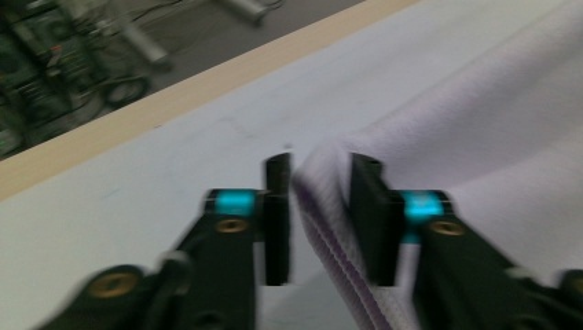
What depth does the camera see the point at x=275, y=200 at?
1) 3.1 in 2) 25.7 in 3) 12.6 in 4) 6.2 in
1
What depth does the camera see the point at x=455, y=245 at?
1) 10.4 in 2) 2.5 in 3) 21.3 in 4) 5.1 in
2
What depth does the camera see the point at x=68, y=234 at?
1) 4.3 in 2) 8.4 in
2
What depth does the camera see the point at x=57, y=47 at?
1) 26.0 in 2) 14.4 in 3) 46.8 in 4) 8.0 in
3
